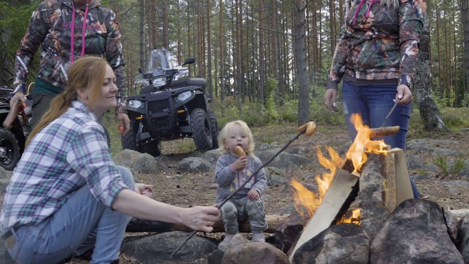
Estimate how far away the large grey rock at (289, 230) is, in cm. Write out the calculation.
Endpoints: (300, 214), (276, 246)
Real size ≈ 28.7 cm
Size in the image = sqrt((300 - 276)^2 + (246 - 214)^2) = 40 px
Focal length ≈ 430 px
Depth = focal length * real size / size in the image = 430 * 28.7 / 40 = 308.5 cm
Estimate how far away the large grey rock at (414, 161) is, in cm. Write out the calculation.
Endpoints: (406, 162), (423, 162)
Real size ≈ 27.6 cm
Size in the image = 423 - 406 = 17 px
Depth = focal length * real size / size in the image = 430 * 27.6 / 17 = 698.1 cm
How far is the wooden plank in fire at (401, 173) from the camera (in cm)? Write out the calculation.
Endpoints: (397, 148), (404, 200)
Real size ≈ 34.0 cm
Size in the image = sqrt((404 - 397)^2 + (200 - 148)^2) = 52 px
Depth = focal length * real size / size in the image = 430 * 34.0 / 52 = 281.2 cm
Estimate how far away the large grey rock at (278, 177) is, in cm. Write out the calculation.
Endpoints: (267, 180), (289, 180)
Real size ≈ 32.4 cm
Size in the image = 289 - 267 = 22 px
Depth = focal length * real size / size in the image = 430 * 32.4 / 22 = 633.3 cm
